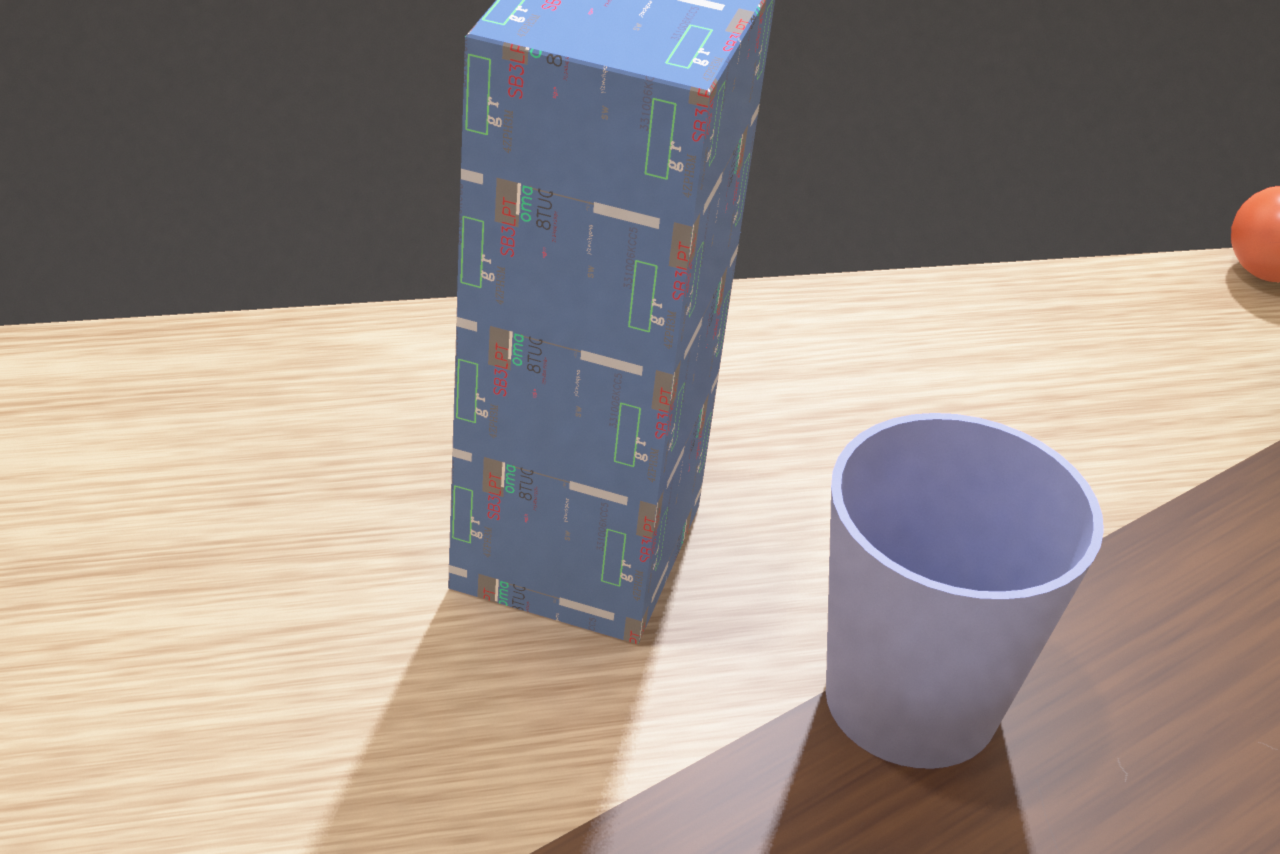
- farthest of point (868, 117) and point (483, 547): point (868, 117)
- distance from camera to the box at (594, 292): 54 cm
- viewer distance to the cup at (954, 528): 61 cm
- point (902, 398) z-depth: 74 cm
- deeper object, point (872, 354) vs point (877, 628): point (872, 354)
